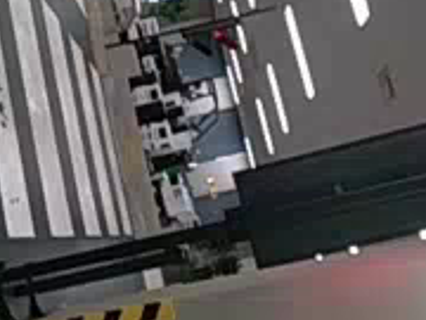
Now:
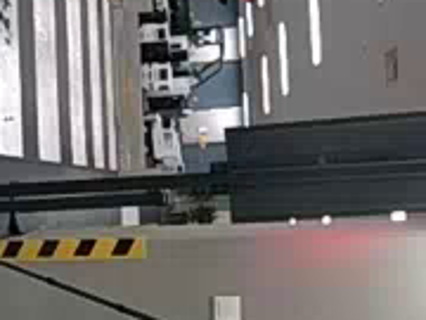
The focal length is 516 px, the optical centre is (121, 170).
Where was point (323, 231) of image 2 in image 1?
[353, 262]
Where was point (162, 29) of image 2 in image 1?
[153, 90]
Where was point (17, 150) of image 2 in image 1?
[28, 231]
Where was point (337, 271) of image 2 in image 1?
[378, 302]
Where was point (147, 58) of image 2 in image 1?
[144, 119]
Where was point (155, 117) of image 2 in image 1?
[161, 175]
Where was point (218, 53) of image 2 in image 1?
[213, 103]
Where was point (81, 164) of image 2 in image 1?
[95, 235]
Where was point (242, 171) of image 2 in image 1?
[259, 213]
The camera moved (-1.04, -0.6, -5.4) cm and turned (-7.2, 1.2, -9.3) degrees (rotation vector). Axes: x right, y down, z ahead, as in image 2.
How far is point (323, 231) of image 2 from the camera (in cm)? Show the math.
Match in image 1: (353, 262)
Lens distortion: small
Corrected for the turn = (353, 262) rotated by (7.2, -1.2, 9.3) degrees = (324, 230)
Parallax in x = 324 - 323 = 1 px, too small to triangulate
Estimated depth ≈ 242.2 cm
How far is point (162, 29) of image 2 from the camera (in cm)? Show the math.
Match in image 1: (153, 90)
Lens distortion: small
Corrected for the turn = (153, 90) rotated by (7.2, -1.2, 9.3) degrees = (161, 28)
Parallax in x = 161 - 162 = -1 px, too small to triangulate
Estimated depth ≈ 794.0 cm
